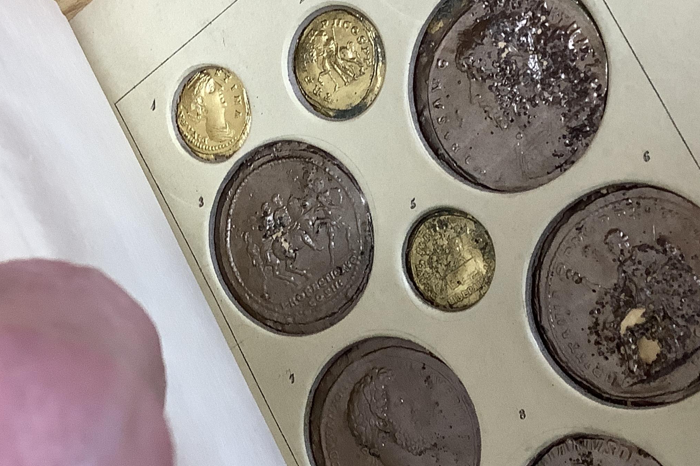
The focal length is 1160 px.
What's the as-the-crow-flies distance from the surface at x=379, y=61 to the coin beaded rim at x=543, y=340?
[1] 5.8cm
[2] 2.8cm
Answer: 1
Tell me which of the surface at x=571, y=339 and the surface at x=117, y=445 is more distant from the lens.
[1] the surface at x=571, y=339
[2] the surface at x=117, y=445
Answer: 1
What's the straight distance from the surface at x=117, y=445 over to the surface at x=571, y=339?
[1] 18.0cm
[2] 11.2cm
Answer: 2
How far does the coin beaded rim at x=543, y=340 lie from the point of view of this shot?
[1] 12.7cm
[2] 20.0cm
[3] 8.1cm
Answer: 2
